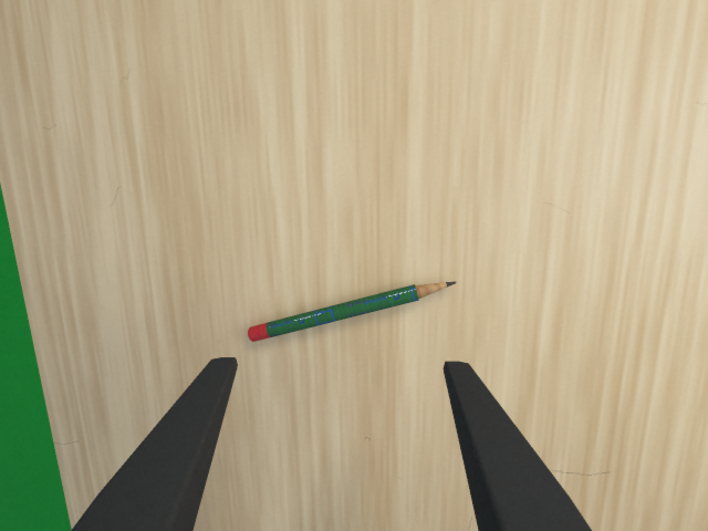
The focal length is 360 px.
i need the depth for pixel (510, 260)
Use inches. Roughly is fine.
~8 inches
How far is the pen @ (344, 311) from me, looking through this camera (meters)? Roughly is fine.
~0.21 meters
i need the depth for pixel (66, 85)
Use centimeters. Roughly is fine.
~21 centimeters
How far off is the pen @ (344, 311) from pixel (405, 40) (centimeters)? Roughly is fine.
~15 centimeters
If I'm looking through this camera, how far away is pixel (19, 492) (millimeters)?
~1442 millimeters
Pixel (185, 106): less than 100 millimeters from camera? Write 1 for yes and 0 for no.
0
